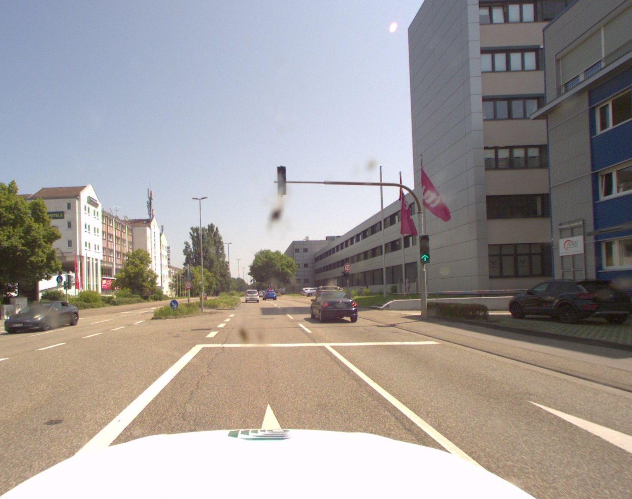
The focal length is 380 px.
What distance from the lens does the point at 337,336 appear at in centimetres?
1224

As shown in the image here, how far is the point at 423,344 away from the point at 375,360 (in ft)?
9.29

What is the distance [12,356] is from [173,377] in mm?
5864

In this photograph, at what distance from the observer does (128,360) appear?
7576 mm

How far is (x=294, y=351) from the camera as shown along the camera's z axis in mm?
9089

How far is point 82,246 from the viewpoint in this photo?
176 ft

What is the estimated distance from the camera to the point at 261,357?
317 inches

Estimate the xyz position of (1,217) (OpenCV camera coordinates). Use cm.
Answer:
(-2287, -243, 2421)

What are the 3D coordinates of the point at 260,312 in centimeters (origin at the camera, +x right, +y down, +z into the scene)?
(-384, 417, 2437)

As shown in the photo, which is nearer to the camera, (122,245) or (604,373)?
(604,373)

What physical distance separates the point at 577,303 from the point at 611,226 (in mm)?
4356

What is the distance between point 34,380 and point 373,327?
11.6 metres

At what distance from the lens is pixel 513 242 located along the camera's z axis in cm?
2773

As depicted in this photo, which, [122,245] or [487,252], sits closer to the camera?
[487,252]

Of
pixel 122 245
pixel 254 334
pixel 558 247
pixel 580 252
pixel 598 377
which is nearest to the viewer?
pixel 598 377

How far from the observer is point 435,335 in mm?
12013

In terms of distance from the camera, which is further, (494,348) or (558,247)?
(558,247)

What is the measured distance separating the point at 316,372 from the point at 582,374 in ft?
14.3

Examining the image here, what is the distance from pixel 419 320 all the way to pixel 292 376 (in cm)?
1122

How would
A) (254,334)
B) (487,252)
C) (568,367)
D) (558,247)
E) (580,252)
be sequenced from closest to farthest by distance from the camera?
(568,367) < (254,334) < (580,252) < (558,247) < (487,252)

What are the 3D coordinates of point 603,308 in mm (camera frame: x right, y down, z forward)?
(9078, 2007, 13800)

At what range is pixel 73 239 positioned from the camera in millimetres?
52150

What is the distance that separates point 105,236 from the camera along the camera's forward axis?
6391 centimetres
